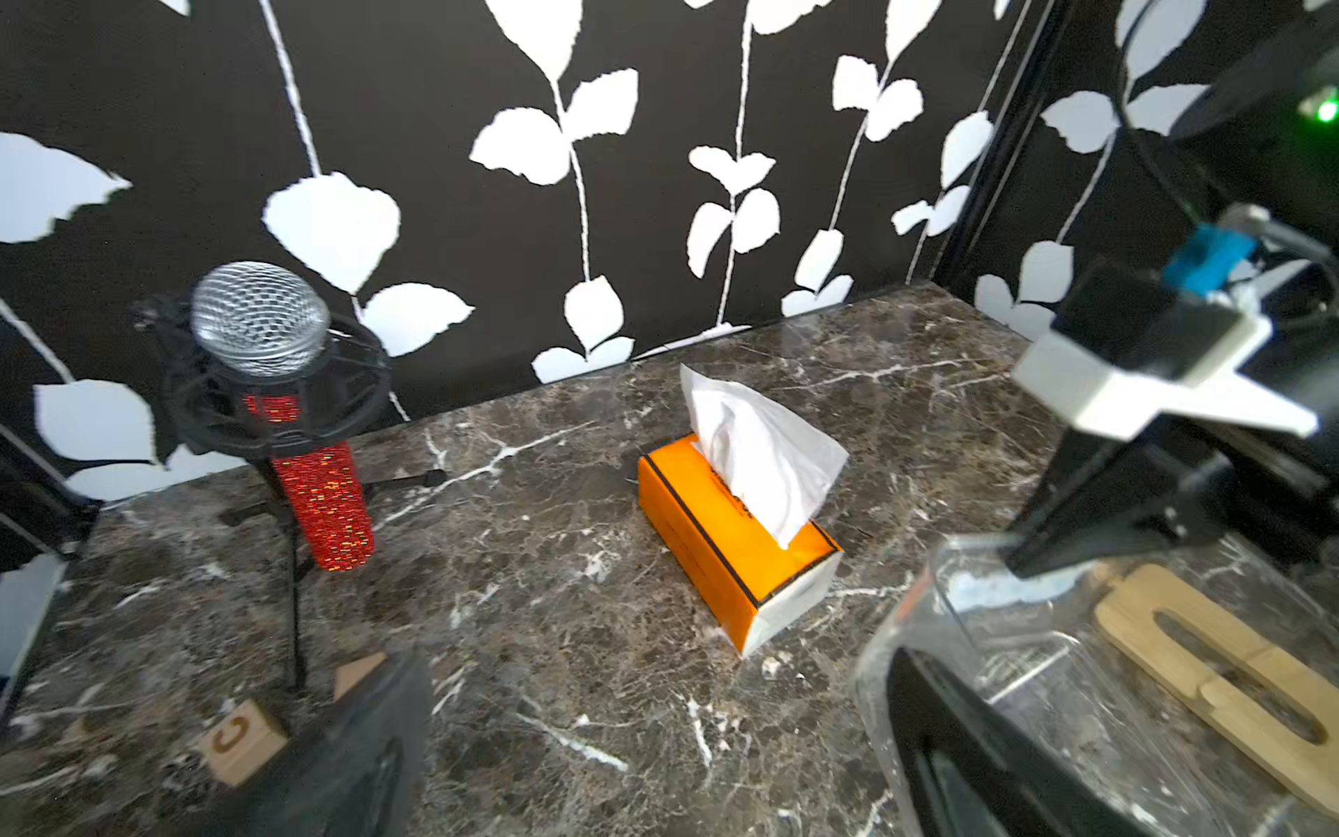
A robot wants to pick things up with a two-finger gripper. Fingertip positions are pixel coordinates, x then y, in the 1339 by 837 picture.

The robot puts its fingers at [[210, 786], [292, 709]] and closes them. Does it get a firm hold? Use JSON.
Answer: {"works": true}

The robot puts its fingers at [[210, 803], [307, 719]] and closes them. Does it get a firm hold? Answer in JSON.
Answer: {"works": true}

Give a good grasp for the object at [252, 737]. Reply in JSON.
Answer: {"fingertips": [[225, 709], [289, 787]]}

